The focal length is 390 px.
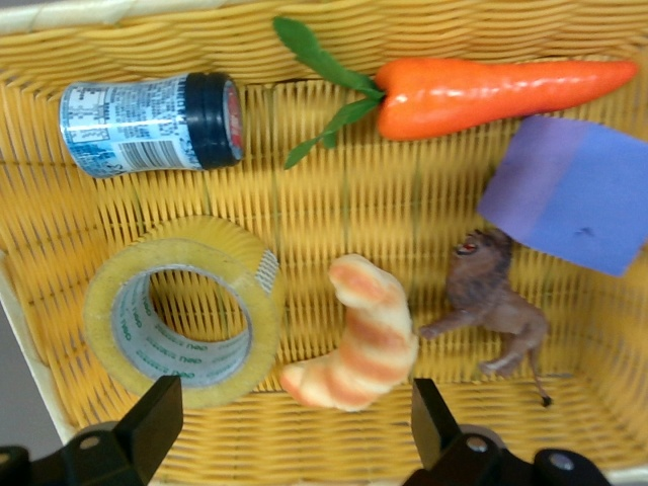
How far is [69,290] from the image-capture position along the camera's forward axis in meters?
0.239

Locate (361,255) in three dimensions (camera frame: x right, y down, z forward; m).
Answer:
(0.023, 0.007, 0.260)

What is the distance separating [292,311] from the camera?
0.273 meters

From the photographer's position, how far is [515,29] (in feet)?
0.600

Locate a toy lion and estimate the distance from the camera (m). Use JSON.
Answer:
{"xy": [495, 304], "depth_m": 0.236}

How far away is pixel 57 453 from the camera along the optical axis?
0.338ft

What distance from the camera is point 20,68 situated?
0.185 meters

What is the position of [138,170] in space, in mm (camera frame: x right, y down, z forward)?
(-98, -39, 203)

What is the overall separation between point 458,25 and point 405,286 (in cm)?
15.7

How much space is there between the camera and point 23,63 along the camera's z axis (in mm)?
182

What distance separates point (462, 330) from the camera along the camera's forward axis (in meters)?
0.276

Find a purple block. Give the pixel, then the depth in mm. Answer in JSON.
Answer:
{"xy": [568, 192], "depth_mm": 183}

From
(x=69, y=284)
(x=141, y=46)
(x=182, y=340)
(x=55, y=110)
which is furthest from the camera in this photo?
(x=182, y=340)

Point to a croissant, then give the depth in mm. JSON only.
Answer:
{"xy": [358, 339], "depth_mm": 248}

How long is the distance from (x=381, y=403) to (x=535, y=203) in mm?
178

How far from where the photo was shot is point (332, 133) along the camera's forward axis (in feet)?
0.744

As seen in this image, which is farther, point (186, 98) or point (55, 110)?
point (55, 110)

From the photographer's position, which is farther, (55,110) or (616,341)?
(616,341)

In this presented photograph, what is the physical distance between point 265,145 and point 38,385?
0.196 m

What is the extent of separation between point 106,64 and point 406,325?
21.6cm
